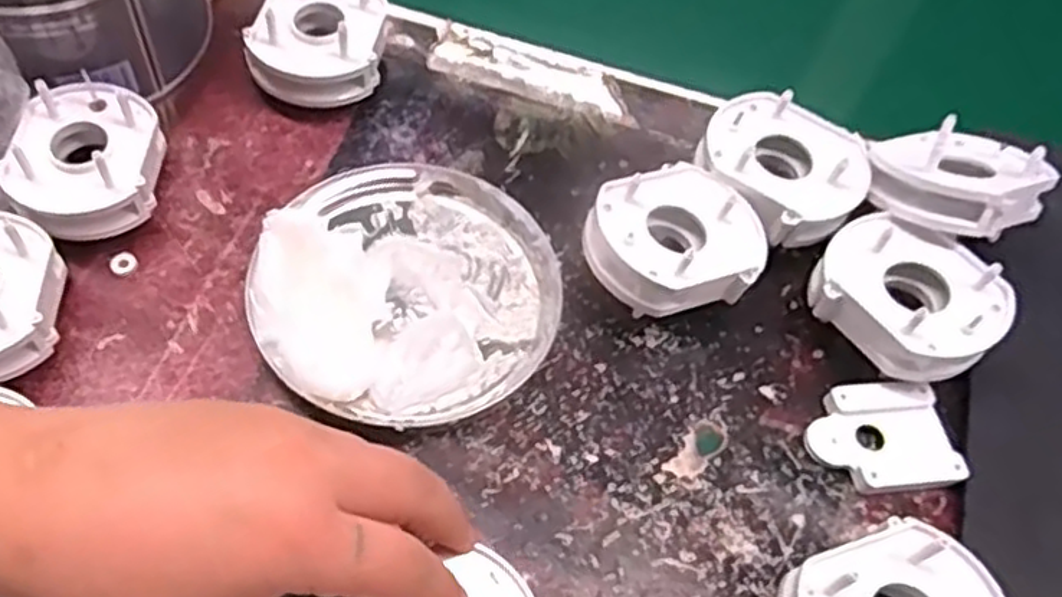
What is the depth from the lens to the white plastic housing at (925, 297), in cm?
34.3
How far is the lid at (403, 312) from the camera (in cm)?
34.9
